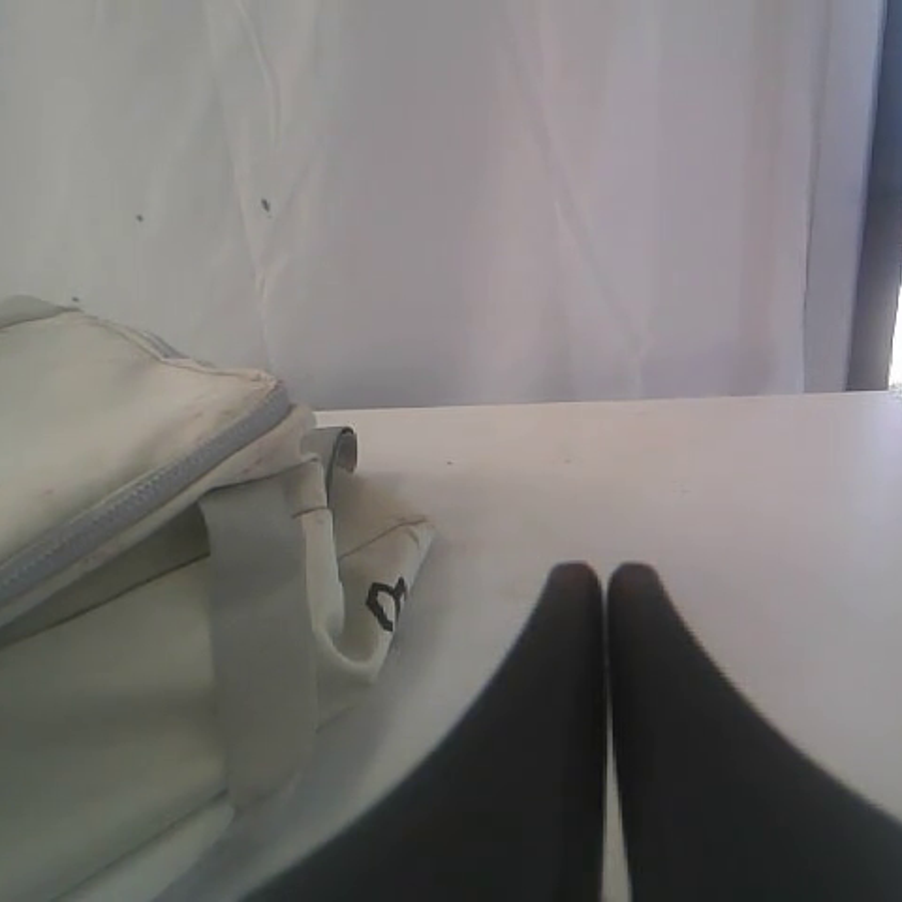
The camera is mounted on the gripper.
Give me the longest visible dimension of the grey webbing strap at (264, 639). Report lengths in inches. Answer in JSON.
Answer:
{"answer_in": 5.0}
